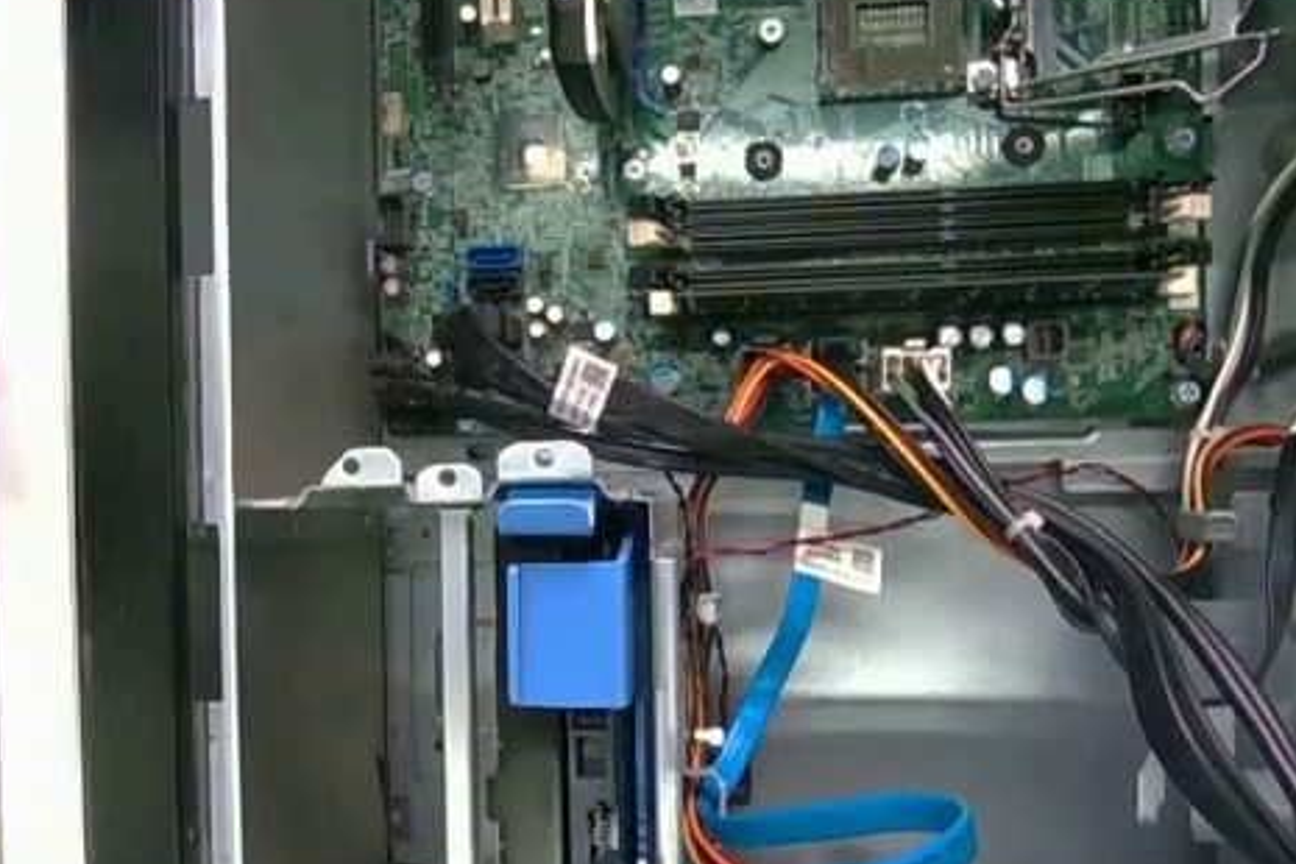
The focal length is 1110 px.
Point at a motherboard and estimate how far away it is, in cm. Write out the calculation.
Location: (734, 90)
Edge pixels: (377, 124), (1208, 124)
Apparent size = 1208 - 377 = 831 px
Physical size ≈ 24.7 cm
Distance from the camera = focal length · physical size / apparent size = 1110 · 24.7 / 831 = 33.0 cm
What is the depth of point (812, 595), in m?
0.28
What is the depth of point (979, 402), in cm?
32.5
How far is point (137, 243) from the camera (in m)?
0.19
